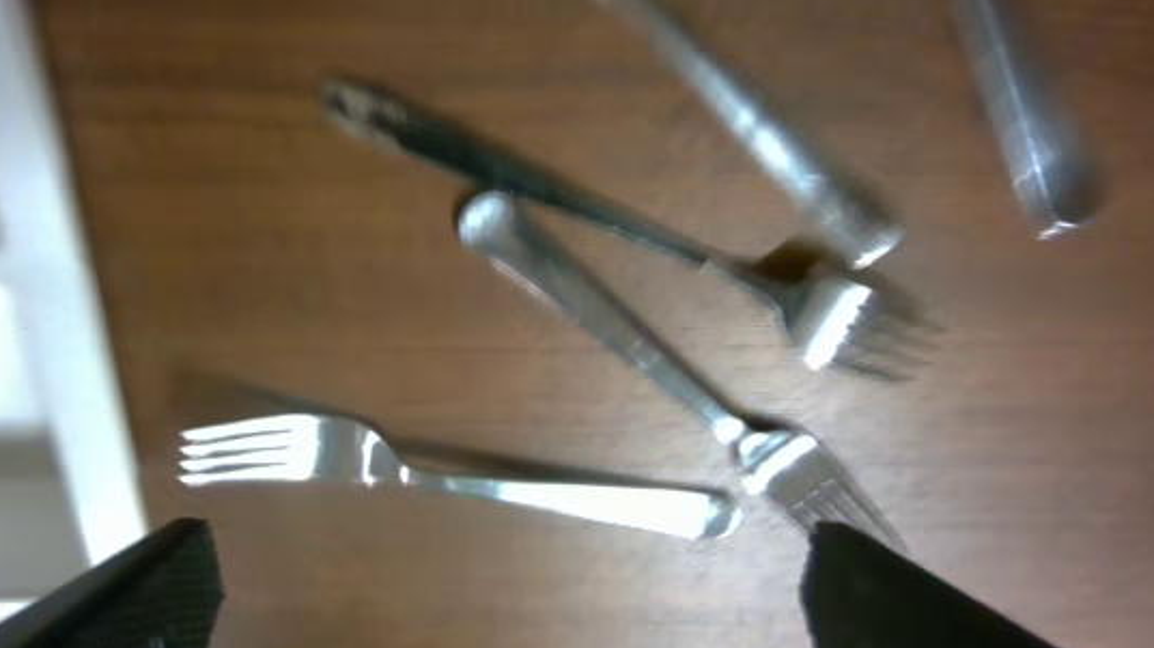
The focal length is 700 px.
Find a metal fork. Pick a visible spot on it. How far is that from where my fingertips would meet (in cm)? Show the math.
Where the fingertips would meet: pixel (502, 555), depth ≈ 9.5 cm
Metal fork: pixel (851, 321), depth ≈ 22.6 cm
Ahead = object depth - fingertip depth = 22.6 - 9.5 = 13.1 cm
Right of the fingertips ≈ 11.3 cm
Down from the fingertips ≈ -2.7 cm
Total distance = sqrt(ahead^2 + right^2 + down^2) = sqrt(13.1^2 + 11.3^2 + (-2.7)^2) = 17.5 cm
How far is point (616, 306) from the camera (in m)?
0.223
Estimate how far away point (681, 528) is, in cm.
25.6
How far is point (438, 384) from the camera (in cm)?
23.2
